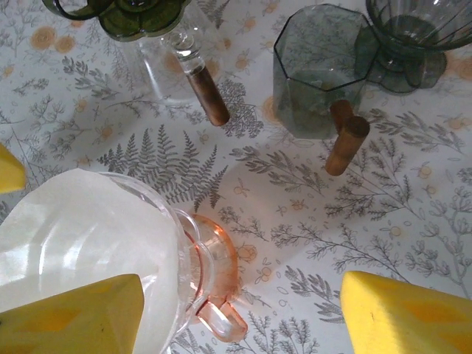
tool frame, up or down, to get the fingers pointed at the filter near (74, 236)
down
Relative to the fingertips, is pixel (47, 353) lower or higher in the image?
lower
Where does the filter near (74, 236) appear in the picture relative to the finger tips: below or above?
above
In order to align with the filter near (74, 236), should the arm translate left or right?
left
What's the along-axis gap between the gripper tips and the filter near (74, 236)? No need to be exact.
6 cm
